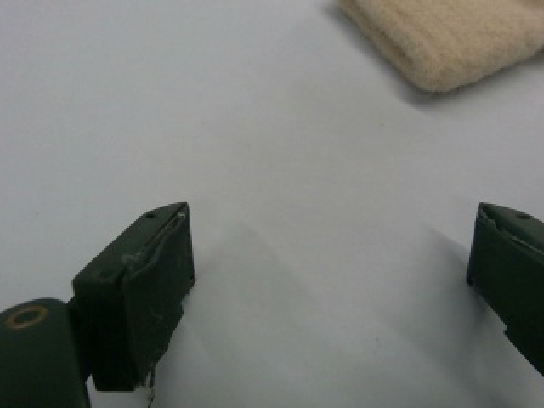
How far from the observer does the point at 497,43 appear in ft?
0.402

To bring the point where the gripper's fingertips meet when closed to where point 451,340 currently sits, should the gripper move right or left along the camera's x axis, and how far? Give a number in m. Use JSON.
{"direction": "right", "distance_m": 0.030}

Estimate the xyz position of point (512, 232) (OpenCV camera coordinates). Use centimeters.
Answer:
(5.0, 0.6, 7.2)

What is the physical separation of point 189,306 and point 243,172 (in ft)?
0.151

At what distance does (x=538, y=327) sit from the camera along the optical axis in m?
0.064

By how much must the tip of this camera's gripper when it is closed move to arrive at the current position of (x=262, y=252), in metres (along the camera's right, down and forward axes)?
(-0.020, 0.008, -0.001)

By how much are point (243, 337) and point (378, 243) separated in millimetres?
47

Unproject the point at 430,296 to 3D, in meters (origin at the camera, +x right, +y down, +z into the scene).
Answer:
(0.044, 0.026, 0.100)

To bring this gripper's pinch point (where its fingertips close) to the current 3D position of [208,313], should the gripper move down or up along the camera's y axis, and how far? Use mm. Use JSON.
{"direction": "down", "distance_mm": 23}

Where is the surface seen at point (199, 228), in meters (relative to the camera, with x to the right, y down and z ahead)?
(-0.022, 0.008, 0.115)

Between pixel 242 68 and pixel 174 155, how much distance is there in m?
0.047

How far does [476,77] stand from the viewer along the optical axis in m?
0.126

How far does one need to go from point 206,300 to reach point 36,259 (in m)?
0.053

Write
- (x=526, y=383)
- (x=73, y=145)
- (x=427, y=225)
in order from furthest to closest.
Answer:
1. (x=73, y=145)
2. (x=427, y=225)
3. (x=526, y=383)

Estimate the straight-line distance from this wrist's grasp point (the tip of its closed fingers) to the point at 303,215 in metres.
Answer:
0.009

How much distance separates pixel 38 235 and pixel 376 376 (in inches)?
4.20

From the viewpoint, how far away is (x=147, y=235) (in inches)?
2.96

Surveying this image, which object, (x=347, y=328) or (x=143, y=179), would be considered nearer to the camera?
(x=347, y=328)

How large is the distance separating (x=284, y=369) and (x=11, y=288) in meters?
0.081

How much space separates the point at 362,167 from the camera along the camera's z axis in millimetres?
122

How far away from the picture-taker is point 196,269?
4.28 inches

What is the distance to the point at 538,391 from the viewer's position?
3.41 inches

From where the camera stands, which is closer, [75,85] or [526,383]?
[526,383]

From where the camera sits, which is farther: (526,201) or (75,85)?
(75,85)

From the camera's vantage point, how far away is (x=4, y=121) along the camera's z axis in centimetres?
14.2

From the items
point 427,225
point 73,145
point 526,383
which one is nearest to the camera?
point 526,383

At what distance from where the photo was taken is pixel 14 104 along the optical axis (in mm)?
146
